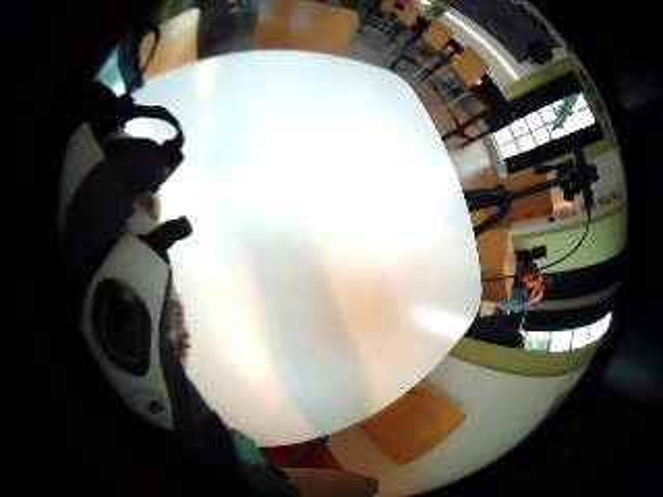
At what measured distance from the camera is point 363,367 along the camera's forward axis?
181 mm

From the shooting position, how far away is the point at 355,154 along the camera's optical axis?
194 millimetres

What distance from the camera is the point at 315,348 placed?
0.531 feet

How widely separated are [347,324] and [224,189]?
208 millimetres

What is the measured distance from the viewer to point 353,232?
18.6 cm

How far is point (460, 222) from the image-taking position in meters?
0.282

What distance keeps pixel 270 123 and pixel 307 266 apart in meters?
0.180

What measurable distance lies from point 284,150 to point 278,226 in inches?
3.58

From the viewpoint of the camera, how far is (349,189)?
0.614 ft

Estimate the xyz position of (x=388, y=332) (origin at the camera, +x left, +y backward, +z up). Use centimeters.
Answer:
(-7.5, -19.8, -13.5)

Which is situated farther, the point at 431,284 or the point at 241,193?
the point at 431,284

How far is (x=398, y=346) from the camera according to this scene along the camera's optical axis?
0.203 m

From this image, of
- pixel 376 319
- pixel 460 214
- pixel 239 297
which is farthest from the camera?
pixel 460 214

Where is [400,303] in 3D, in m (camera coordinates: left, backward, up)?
(-0.093, -0.207, -0.094)

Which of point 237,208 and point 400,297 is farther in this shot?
point 400,297

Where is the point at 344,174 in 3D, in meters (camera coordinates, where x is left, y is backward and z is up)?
(-0.010, -0.186, 0.080)

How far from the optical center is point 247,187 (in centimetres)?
14.6

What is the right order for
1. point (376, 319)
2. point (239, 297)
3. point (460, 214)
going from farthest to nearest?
1. point (460, 214)
2. point (376, 319)
3. point (239, 297)

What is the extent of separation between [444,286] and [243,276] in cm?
31.8

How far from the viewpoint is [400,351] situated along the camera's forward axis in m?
0.205

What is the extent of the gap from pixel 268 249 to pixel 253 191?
63mm

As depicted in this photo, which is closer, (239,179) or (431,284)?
(239,179)

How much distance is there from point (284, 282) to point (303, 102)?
9.44 inches
